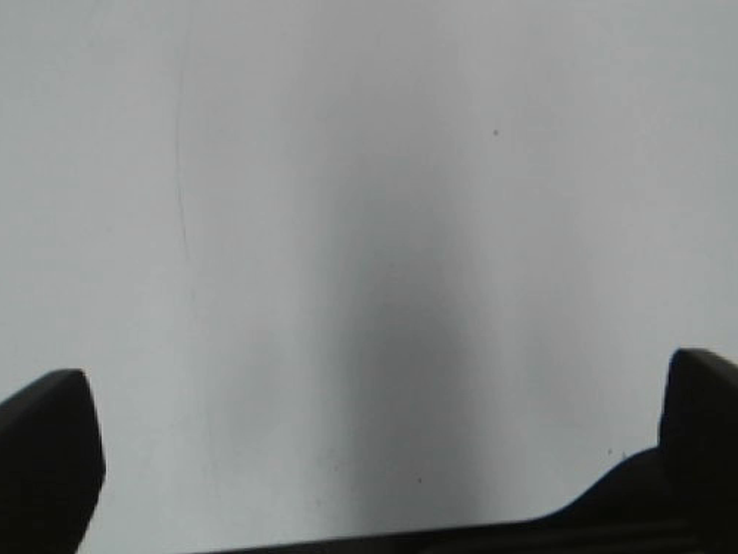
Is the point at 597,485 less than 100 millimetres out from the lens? nope
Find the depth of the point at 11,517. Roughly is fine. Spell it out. ninety-six millimetres
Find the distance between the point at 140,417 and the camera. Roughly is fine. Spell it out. two hundred ninety-six millimetres
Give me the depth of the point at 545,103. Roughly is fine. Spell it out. three hundred nineteen millimetres
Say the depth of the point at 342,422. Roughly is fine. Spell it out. two hundred ninety-nine millimetres
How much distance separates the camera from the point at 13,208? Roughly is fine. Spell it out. three hundred four millimetres
